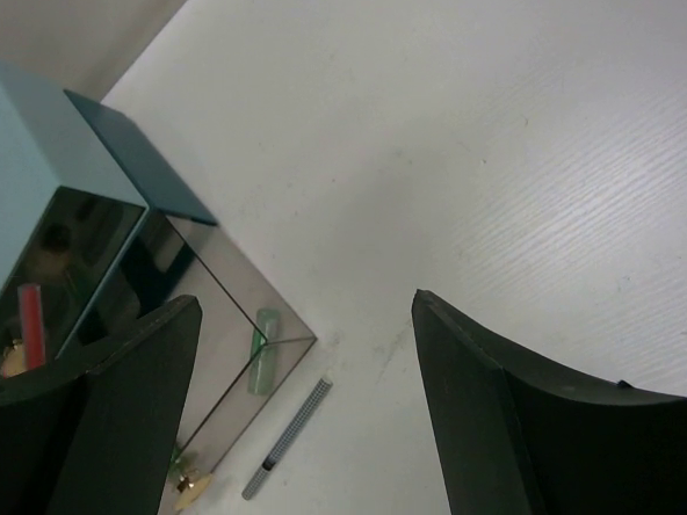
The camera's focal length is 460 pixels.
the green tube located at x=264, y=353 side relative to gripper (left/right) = left
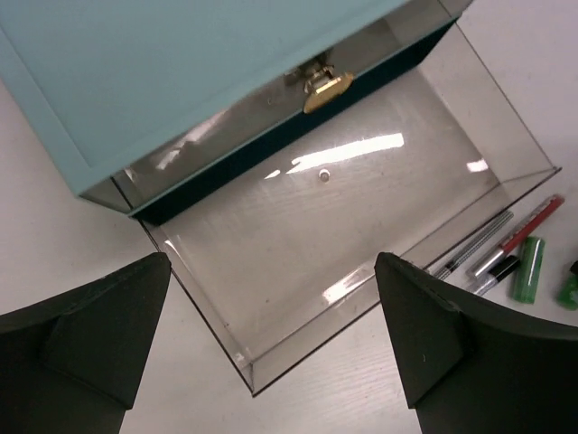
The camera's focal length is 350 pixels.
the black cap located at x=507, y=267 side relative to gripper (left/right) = right
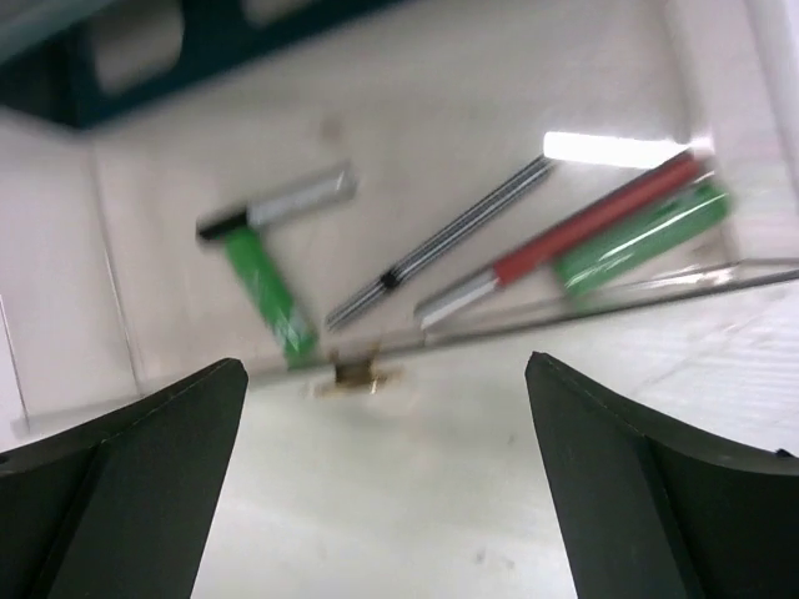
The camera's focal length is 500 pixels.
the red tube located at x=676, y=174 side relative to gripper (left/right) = right
